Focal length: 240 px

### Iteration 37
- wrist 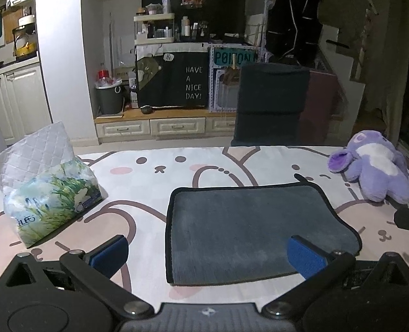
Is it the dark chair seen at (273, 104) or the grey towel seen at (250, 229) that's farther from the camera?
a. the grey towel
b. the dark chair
b

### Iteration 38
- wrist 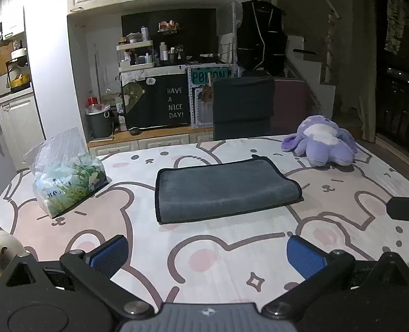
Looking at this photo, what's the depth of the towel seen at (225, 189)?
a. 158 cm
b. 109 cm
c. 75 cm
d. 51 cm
d
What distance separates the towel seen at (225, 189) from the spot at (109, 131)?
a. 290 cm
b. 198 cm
b

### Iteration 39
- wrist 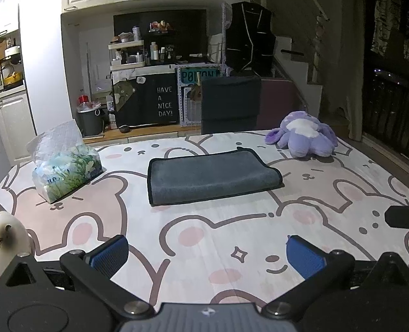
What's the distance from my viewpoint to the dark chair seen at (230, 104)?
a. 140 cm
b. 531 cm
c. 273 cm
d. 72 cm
a
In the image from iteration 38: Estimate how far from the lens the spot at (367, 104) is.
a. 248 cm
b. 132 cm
a
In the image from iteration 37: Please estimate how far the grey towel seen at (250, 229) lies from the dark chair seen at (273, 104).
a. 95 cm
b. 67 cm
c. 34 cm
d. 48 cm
a

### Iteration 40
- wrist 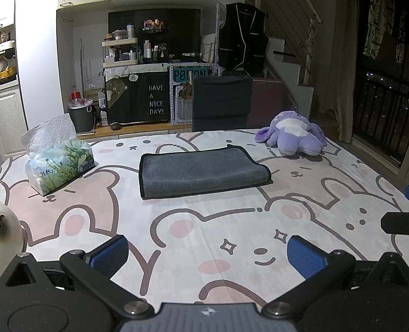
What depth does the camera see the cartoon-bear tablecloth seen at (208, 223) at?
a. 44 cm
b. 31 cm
a
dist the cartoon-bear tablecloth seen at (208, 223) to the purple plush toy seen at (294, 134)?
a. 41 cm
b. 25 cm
a
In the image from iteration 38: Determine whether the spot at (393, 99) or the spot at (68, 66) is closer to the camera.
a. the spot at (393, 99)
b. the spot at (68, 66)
b
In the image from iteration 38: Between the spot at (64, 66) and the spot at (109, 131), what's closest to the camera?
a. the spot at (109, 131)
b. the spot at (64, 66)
b
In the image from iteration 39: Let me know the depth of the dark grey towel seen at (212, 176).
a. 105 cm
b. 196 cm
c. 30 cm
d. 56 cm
d
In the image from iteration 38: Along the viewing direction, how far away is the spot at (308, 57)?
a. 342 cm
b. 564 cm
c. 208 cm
c
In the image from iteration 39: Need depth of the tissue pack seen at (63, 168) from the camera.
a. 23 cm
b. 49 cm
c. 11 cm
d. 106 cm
b
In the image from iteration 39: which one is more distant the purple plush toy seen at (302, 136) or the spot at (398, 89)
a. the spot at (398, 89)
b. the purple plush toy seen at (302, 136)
a
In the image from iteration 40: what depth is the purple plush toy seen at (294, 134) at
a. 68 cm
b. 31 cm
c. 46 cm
a
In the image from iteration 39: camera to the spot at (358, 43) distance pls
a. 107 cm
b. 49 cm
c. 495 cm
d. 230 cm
d
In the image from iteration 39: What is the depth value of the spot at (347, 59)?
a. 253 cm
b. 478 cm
a
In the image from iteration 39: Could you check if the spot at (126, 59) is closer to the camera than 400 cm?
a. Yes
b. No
a
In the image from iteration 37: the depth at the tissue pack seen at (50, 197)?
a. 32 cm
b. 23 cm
a
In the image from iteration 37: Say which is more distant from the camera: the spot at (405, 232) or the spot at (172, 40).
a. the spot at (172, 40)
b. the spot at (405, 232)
a
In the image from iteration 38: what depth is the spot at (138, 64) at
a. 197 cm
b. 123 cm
a
